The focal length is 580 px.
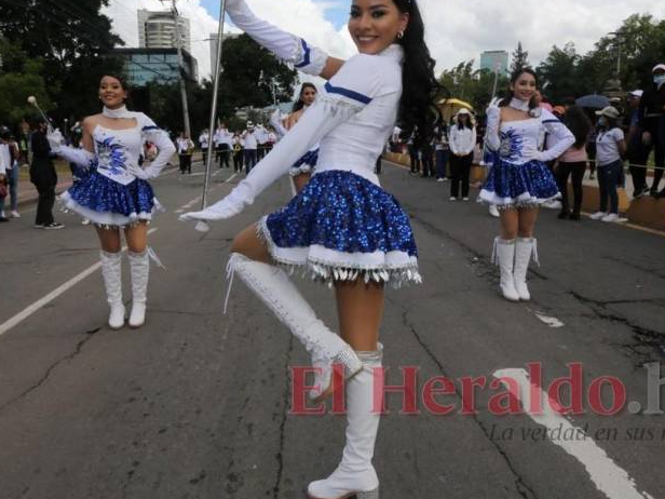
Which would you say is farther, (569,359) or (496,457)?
(569,359)

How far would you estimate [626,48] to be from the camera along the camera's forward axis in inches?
1946

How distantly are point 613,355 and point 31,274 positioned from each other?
5988 mm

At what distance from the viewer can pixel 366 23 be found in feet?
7.09

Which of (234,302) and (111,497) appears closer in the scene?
(111,497)

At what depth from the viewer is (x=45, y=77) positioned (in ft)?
126

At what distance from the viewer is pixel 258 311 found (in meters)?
5.03

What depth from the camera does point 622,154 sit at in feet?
31.7

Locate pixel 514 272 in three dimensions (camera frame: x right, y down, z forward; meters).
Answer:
(1.69, 0.21, 5.43)

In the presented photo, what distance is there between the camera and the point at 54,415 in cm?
325

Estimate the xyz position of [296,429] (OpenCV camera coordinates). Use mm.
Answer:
(-186, 927, 3052)

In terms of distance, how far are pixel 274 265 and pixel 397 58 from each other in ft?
3.03

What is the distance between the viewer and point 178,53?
119 ft

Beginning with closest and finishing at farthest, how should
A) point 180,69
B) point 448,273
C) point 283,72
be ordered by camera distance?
point 448,273 → point 180,69 → point 283,72

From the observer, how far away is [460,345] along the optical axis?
417cm

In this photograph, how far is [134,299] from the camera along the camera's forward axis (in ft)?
15.7

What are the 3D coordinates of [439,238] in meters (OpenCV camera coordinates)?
(1.56, -0.17, 8.49)

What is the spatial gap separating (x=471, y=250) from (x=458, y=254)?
340mm

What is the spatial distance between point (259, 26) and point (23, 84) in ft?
98.7

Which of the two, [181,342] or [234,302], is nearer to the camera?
[181,342]

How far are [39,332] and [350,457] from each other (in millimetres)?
3350

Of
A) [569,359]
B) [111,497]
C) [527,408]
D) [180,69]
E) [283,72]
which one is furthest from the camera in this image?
[283,72]

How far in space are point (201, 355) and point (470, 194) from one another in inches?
443
